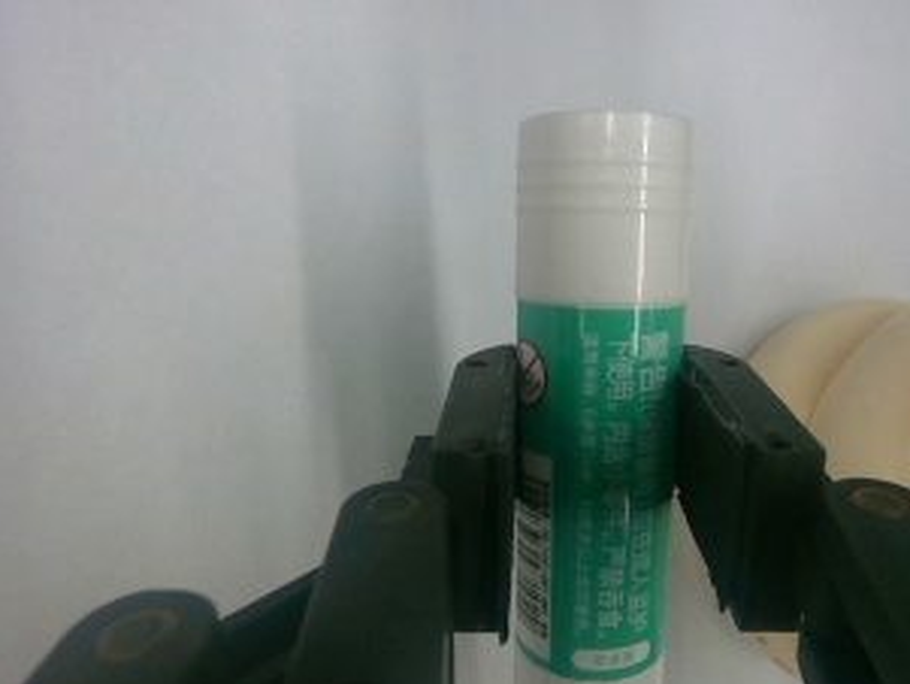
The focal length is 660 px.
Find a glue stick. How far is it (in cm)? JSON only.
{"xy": [603, 180], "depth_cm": 8.4}
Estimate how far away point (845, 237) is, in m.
0.195
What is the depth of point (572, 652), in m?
0.094
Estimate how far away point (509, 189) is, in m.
0.157
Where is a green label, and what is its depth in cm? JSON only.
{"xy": [597, 355], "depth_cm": 8.8}
